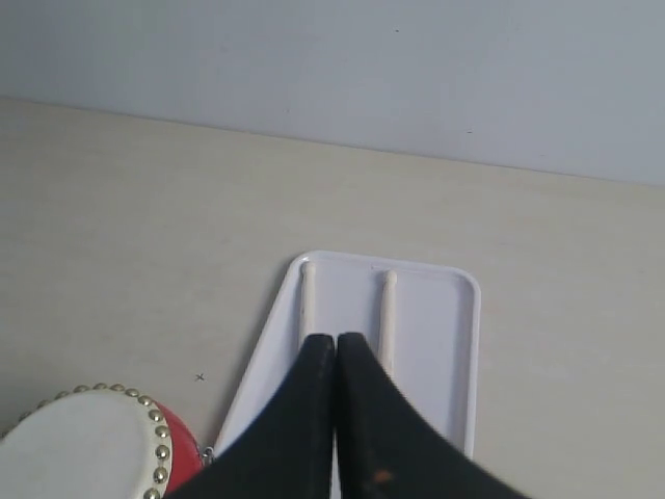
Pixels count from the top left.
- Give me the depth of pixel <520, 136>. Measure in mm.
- Looks like 601 mm.
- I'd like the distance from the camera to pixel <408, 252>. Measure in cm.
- 54.7 cm or so.
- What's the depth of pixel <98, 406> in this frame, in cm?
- The depth is 32.6 cm.
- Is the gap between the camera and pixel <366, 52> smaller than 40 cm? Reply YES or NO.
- NO
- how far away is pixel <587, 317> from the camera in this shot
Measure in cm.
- Depth: 46.8 cm.
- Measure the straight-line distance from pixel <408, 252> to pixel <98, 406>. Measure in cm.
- 33.1 cm
